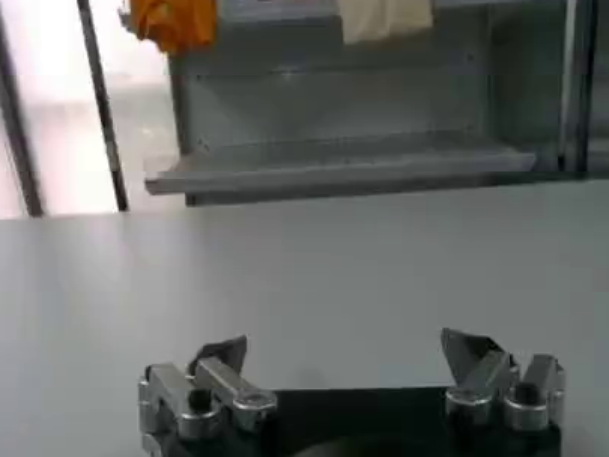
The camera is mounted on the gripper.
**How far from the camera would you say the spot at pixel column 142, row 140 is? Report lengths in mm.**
1769 mm.

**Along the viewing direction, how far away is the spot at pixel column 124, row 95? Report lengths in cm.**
173.8 cm.

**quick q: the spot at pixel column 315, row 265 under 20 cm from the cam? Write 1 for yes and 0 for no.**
0

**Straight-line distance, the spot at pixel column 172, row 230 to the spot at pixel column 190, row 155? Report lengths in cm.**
94.8 cm.

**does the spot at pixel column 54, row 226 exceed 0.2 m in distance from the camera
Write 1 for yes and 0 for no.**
1

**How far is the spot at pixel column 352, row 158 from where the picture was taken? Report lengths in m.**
1.216 m.

